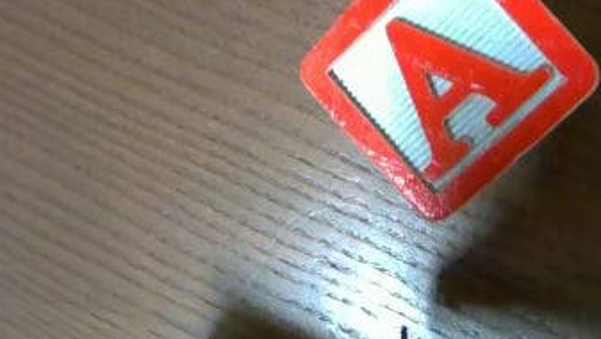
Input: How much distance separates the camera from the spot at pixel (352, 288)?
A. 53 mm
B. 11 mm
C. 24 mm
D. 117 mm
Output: D
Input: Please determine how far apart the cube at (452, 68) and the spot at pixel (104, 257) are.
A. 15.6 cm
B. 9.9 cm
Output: B
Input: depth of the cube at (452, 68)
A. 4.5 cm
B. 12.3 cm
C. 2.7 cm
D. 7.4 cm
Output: D
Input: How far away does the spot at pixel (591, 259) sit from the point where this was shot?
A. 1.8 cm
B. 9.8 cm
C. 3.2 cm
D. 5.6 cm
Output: B
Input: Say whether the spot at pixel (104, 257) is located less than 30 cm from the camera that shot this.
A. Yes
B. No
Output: A
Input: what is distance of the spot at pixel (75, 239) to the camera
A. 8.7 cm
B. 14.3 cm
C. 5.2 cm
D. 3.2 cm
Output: B
